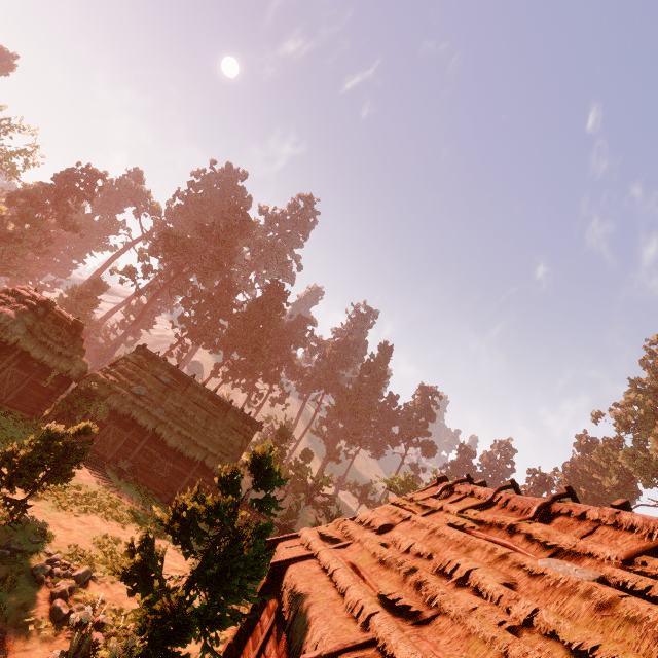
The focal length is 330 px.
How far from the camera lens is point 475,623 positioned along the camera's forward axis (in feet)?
14.7

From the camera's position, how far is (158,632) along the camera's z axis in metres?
5.36

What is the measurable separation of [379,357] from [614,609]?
215 ft

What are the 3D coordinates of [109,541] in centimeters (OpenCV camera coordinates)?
(-892, 863, 1338)

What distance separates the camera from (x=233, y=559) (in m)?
6.32

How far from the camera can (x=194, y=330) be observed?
51.4 m

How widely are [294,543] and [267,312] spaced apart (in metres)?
48.6

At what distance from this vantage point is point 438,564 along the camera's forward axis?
20.5ft

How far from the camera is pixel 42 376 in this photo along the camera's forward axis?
855 inches

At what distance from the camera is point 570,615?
4.31 m

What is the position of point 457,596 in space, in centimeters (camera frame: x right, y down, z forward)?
(201, 420, 516)

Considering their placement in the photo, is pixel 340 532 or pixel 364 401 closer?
pixel 340 532

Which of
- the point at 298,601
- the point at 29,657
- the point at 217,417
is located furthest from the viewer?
the point at 217,417

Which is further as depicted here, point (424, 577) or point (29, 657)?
point (29, 657)

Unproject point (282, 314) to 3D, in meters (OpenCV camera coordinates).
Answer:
(-8.35, -2.66, 58.72)

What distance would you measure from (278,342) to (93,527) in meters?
49.3

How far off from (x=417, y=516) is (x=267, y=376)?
48664mm

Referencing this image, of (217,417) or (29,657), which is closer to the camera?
(29,657)

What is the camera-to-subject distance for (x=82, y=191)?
162ft

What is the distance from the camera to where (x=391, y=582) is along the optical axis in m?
6.29

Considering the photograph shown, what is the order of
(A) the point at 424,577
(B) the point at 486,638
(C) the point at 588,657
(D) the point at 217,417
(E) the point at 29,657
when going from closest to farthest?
(C) the point at 588,657, (B) the point at 486,638, (A) the point at 424,577, (E) the point at 29,657, (D) the point at 217,417

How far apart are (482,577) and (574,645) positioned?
1.73 m

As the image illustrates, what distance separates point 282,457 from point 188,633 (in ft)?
111
